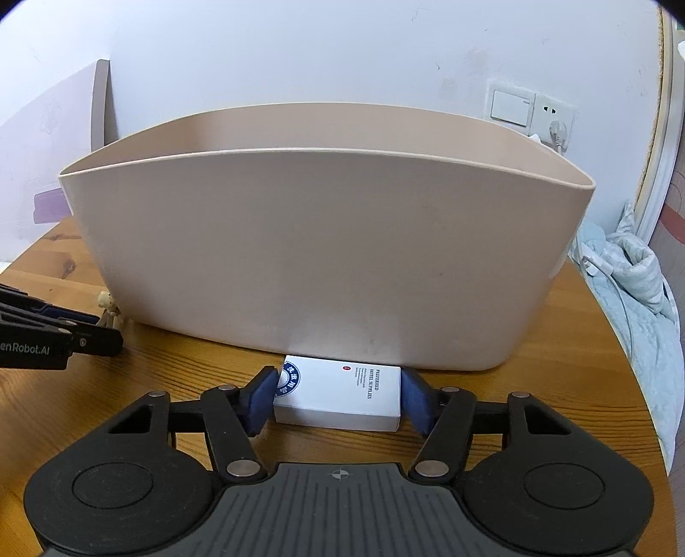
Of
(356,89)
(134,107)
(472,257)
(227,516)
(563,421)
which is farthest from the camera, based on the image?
(134,107)

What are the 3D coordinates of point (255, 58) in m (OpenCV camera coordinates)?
(-0.153, -0.437, 0.437)

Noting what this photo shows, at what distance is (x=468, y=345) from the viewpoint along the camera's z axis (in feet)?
0.49

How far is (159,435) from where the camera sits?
0.06m

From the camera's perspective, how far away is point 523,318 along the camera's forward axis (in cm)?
13.5

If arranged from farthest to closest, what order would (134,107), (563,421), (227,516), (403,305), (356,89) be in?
(134,107), (356,89), (403,305), (563,421), (227,516)

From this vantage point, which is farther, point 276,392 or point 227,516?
point 276,392

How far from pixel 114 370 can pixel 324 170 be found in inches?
7.02

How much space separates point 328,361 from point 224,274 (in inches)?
2.59

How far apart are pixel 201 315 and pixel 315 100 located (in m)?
0.48

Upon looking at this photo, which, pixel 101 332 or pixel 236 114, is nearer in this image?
pixel 101 332

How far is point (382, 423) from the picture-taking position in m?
0.13

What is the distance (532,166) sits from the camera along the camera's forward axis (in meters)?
0.18

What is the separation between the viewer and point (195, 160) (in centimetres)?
9.6

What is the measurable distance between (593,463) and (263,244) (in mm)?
127

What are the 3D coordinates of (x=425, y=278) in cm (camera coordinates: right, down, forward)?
(3.3, -0.9, 12.2)

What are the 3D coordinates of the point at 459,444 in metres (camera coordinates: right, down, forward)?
(0.028, 0.034, 0.066)

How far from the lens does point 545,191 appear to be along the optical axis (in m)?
0.09

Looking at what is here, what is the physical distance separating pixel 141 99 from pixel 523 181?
2.478ft

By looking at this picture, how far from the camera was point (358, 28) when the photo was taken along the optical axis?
0.39 metres

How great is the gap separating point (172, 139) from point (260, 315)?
21.0cm

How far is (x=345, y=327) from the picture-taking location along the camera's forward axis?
149 millimetres

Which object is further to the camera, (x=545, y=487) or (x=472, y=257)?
(x=472, y=257)
